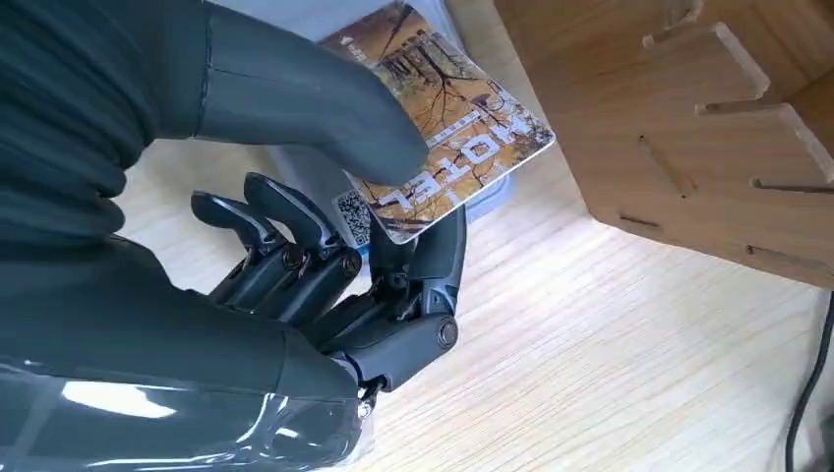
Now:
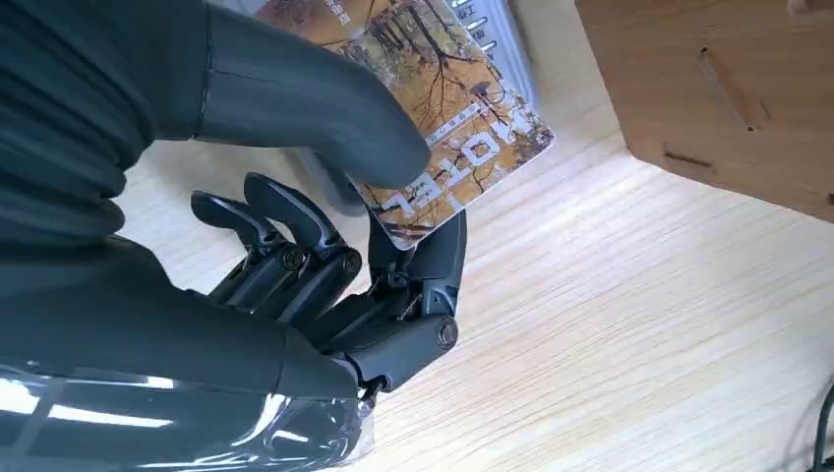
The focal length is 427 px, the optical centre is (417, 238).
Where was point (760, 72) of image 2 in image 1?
[683, 154]
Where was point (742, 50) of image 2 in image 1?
[668, 139]
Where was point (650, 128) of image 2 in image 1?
[607, 196]
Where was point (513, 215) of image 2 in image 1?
[498, 273]
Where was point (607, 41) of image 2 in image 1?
[566, 129]
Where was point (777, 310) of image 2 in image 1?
[731, 352]
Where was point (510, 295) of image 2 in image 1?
[498, 347]
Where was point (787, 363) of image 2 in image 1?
[747, 403]
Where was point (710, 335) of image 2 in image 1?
[677, 379]
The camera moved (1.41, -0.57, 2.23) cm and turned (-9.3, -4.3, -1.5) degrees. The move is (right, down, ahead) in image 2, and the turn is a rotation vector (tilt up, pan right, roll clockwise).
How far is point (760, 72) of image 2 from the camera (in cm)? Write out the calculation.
Same point in image 1: (683, 154)
Lens distortion: small
With the camera's turn undone = (683, 154) rotated by (9.3, 4.3, 1.5) degrees = (747, 81)
Disparity in x = 747 - 760 = -13 px
Pixels from centre = 747 - 417 = 330 px
Depth = (focal length * move right - pixels from centre * move ahead) / disparity = (427 * 1.41 - 330 * 2.23) / (-13) = (602.07 - 735.9) / (-13) = -133.83 / (-13) = 10.3 cm
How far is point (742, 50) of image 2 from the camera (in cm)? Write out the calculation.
Same point in image 1: (668, 139)
Lens distortion: small
With the camera's turn undone = (668, 139) rotated by (9.3, 4.3, 1.5) degrees = (732, 63)
Disparity in y = 63 - 50 = 13 px
Pixels from centre = 63 - 238 = -175 px
Depth = (focal length * move down - pixels from centre * move ahead) / disparity = (427 * (-0.57) - (-175) * 2.23) / 13 = (-243.39 - (-390.25)) / 13 = 146.86 / 13 = 11.3 cm
